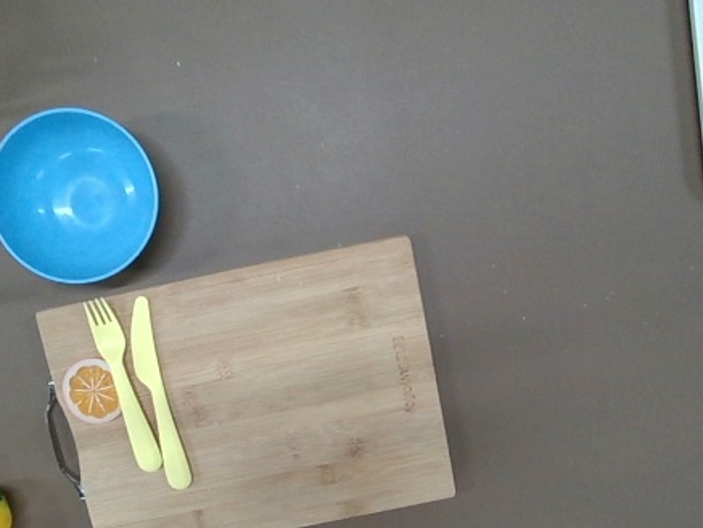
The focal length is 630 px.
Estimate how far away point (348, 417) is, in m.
0.549
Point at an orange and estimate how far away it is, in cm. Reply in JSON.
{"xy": [90, 396], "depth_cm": 54.3}
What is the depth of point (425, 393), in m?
0.546
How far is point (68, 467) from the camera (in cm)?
56.6
